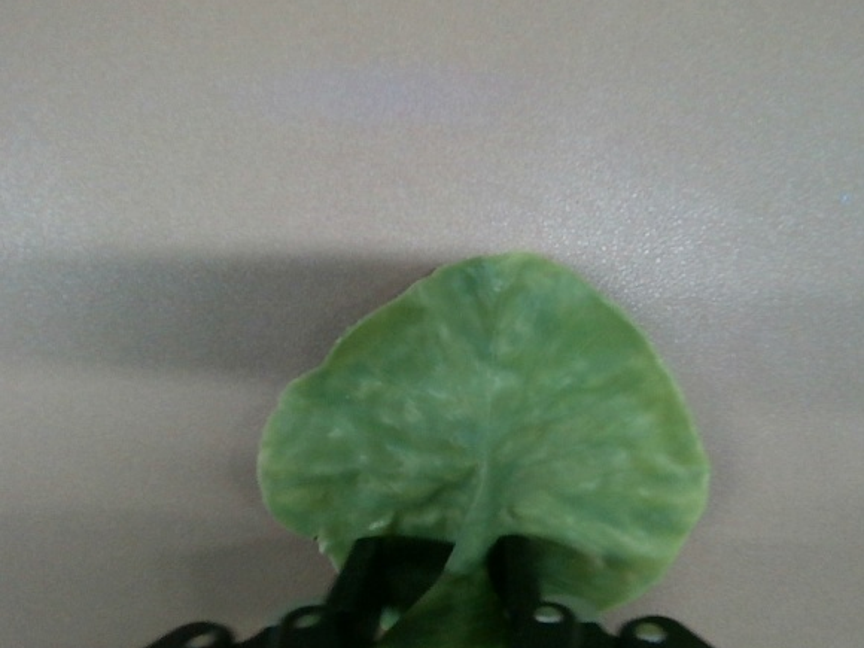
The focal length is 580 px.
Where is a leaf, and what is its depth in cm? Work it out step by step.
Pixel: (495, 405)
Edges: (334, 559), (656, 357)
Span in the image = sqrt((656 - 334)^2 + (559 - 357)^2) = 380 px
Physical span ≈ 9.5 cm
Depth = focal length * physical span / span in the image = 580 * 9.5 / 380 = 14.5 cm
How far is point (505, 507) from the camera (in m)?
0.143
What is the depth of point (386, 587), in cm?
14.5
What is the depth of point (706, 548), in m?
0.159
